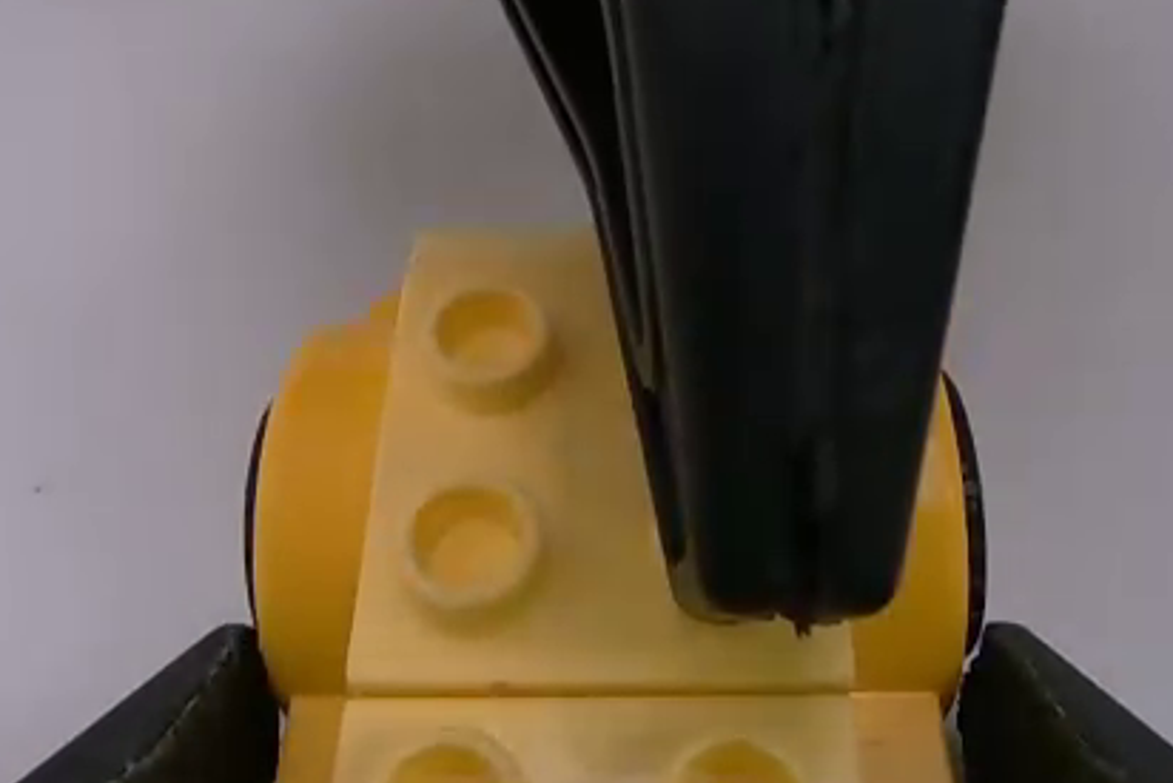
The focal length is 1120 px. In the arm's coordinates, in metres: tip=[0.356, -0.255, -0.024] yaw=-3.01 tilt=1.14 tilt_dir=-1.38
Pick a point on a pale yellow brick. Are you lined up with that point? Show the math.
Pale yellow brick: pixel (533, 568)
Where the gripper would land if lowered straight down: (605, 693)
Error right in the picture ≈ -0.001 m
Error up in the picture ≈ -0.002 m
Picture right, in the arm's axes = (cos(yaw), sin(yaw)) = (cos(-3.01), sin(-3.01)) = (-0.991, -0.131)
Picture up, in the arm's axes = (-sin(yaw), cos(yaw)) = (0.131, -0.991)
Move = error right × picture right + error up × picture up = -0.001 × (-0.991, -0.131) + (-0.002) × (0.131, -0.991) = (0.001, 0.002) m
Goal = tip + move = (0.356, -0.255) + (0.001, 0.002) = (0.357, -0.253) m
Length of the move = √(0.001² + 0.002²) = 0.002 m
Lined up (within 0.02 m)? 0.002 < 0.02, so yes
